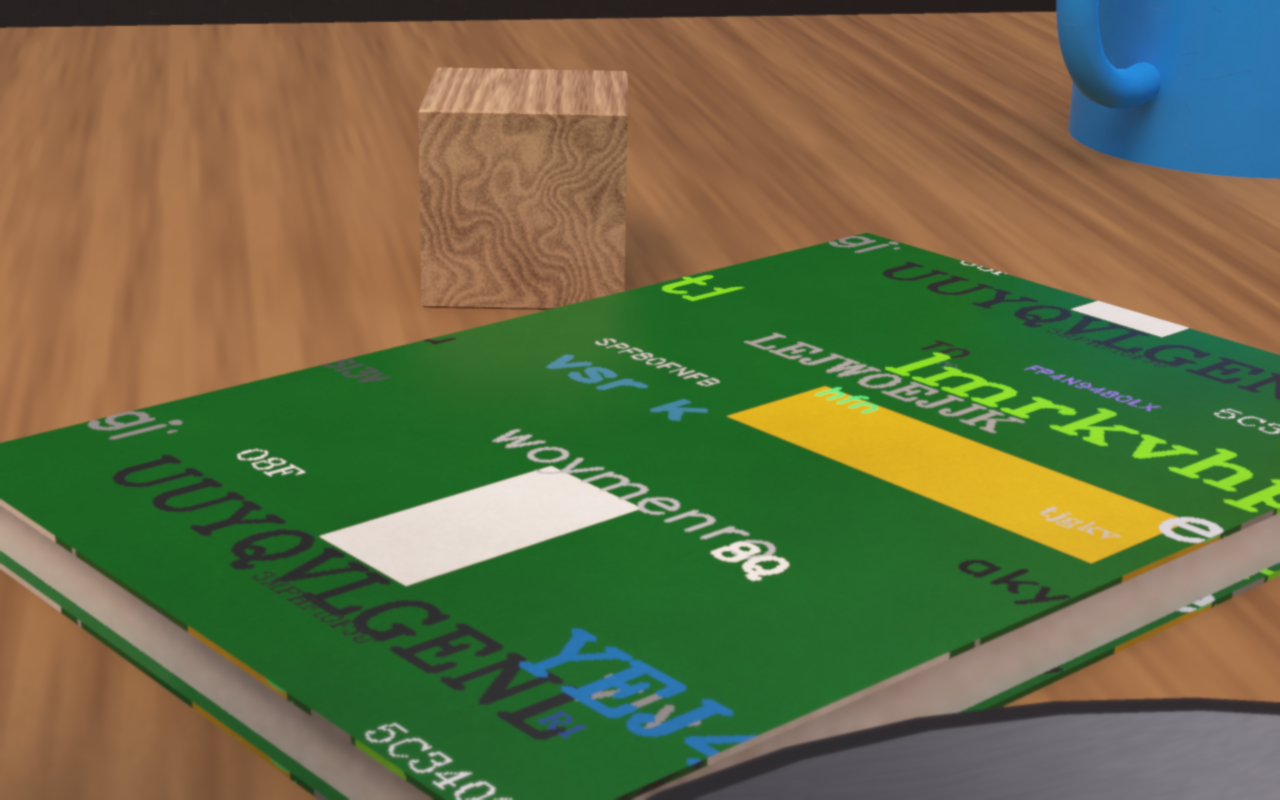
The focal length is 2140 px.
From the camera's viewpoint, the closer of the cube at pixel (522, 187) and the spot at (1093, 4) is the cube at pixel (522, 187).
Of the spot at (705, 536) and the spot at (738, 792), the camera is farther from the spot at (705, 536).
The spot at (1061, 95) has a depth from the camera of 63.2cm.
The camera is separated from the spot at (613, 251) by 42.4cm.
In the depth comparison of the spot at (595, 105) and the spot at (925, 681), the closer one is the spot at (925, 681).
The cube at pixel (522, 187) and the spot at (613, 251) are 2.2cm apart.
The vector from the spot at (1093, 4) to the spot at (595, 105) has a length of 15.7cm.
The distance separating the spot at (1061, 95) and the spot at (925, 681) is roughly 39.7cm.
